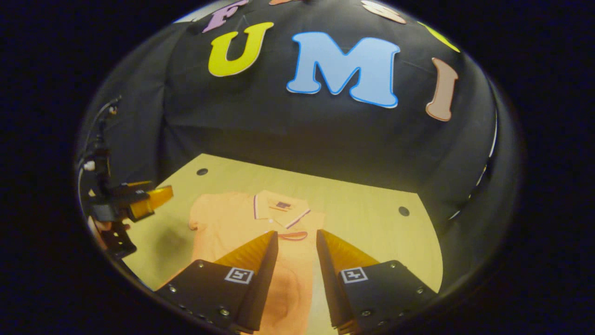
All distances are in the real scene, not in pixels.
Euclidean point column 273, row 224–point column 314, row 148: 34.0 centimeters
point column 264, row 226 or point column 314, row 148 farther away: point column 314, row 148
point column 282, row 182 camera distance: 57.2 centimeters
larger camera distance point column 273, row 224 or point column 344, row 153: point column 344, row 153
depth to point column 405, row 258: 27.0 centimeters
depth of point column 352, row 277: 6.0 centimeters
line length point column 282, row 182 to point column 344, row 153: 26.7 centimeters
